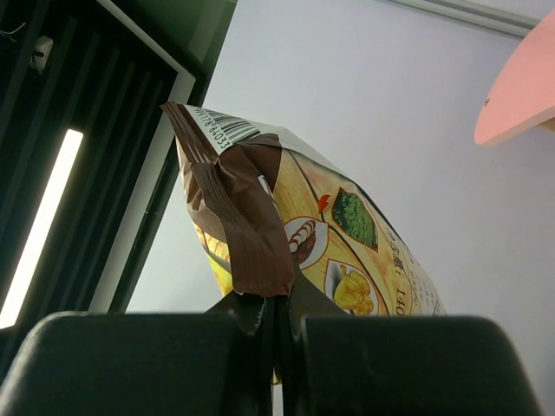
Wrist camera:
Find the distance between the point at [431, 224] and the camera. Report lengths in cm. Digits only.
70.4

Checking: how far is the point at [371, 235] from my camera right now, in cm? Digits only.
16.3

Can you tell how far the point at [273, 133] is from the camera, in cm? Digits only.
15.7

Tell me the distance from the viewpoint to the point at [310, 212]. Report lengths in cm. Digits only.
14.7

